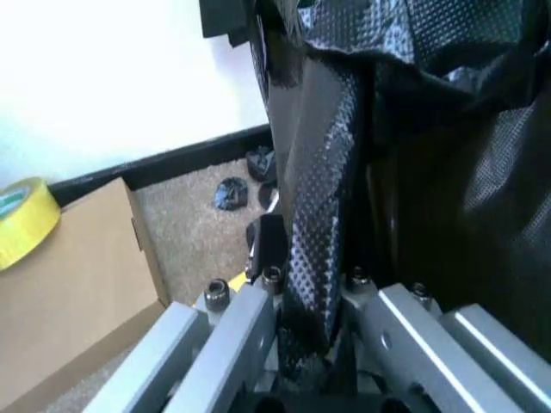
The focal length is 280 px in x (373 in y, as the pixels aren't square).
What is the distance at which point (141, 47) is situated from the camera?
1.204ft

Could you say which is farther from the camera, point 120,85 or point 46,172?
point 46,172

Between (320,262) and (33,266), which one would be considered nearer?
(320,262)

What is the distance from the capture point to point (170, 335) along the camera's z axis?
0.073 m

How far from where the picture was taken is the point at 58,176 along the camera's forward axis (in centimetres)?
46.0

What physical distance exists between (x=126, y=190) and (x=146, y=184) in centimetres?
6.0

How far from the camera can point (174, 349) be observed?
2.79 inches

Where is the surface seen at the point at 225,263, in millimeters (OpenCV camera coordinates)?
(-81, 70, 467)

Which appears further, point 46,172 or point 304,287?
point 46,172

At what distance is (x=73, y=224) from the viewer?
0.426 m

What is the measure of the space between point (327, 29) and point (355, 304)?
0.066 metres

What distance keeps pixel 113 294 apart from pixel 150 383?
383 millimetres

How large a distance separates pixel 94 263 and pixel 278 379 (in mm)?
411

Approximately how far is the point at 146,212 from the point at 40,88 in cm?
20.4

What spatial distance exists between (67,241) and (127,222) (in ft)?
0.287

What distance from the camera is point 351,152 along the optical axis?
0.085 m

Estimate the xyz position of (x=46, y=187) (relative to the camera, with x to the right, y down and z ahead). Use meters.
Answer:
(-0.360, -0.025, 0.436)

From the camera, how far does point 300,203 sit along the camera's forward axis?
0.088 metres

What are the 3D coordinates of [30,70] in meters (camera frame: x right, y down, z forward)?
(-0.306, -0.129, 0.346)

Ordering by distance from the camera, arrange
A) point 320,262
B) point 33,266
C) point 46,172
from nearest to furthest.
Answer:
point 320,262, point 33,266, point 46,172

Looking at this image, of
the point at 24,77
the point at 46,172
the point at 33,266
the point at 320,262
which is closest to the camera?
the point at 320,262

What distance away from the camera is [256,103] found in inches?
19.20

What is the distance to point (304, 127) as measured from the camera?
91 mm
